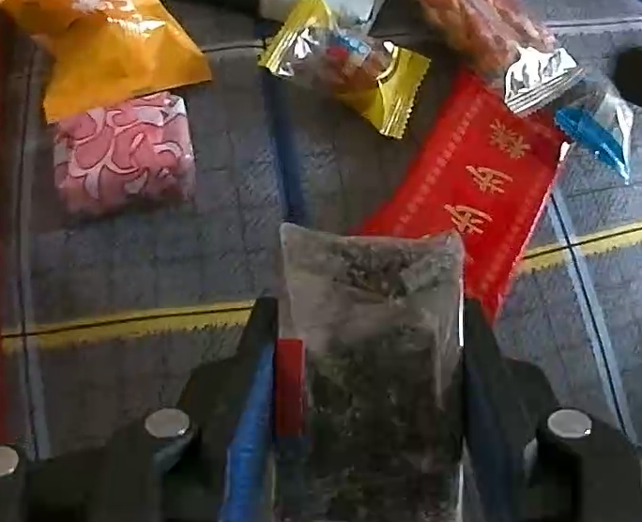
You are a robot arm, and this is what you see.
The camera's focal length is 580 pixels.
Depth comparison between the dark packet at (373, 358) and point (59, 191): which is farther? Return JSON. Answer: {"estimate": "point (59, 191)"}
what is distance of point (214, 497) to the camera
Measure in metres. Return JSON. Answer: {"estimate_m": 0.074}
Taking 0.3 m as the threshold, is point (266, 234) beyond it from the camera? Return JSON. Answer: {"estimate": false}
